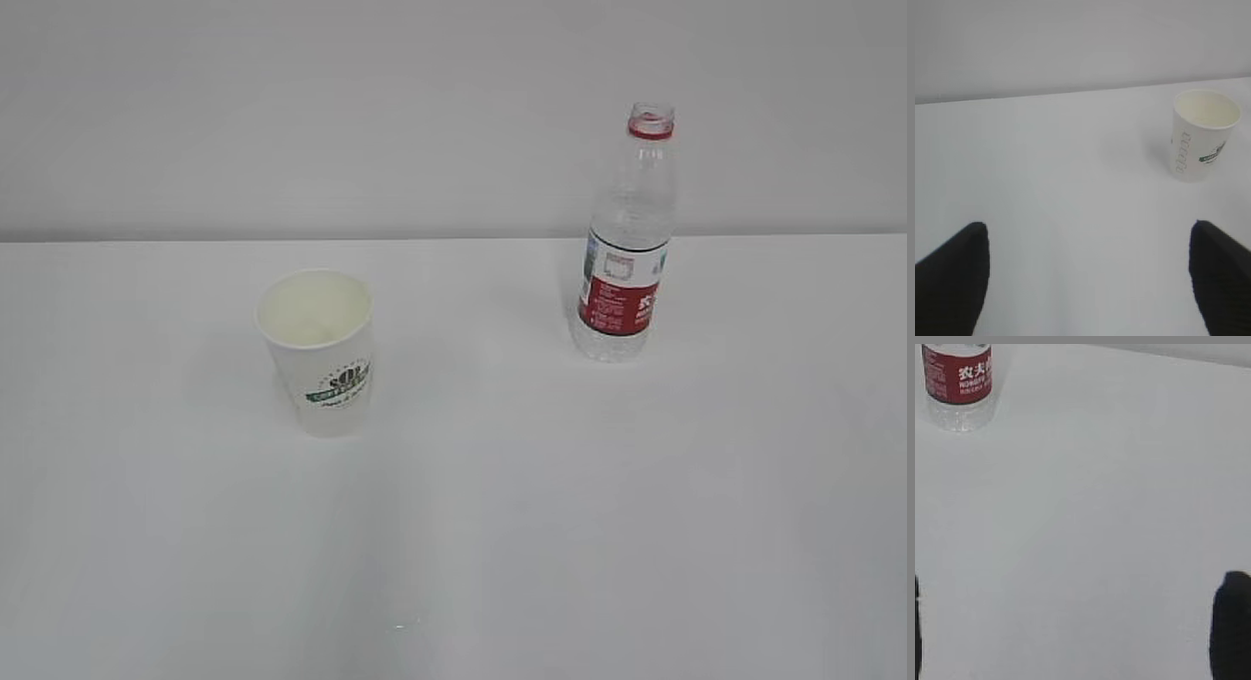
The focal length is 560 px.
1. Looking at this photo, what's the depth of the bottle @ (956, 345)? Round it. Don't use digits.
Forty-seven centimetres
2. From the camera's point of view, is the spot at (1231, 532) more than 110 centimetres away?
No
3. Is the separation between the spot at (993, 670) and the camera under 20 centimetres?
No
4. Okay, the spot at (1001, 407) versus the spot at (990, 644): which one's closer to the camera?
The spot at (990, 644)
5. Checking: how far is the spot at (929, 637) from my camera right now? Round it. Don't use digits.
Thirty-nine centimetres
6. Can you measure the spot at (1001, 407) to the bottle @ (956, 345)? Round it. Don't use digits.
Eleven centimetres
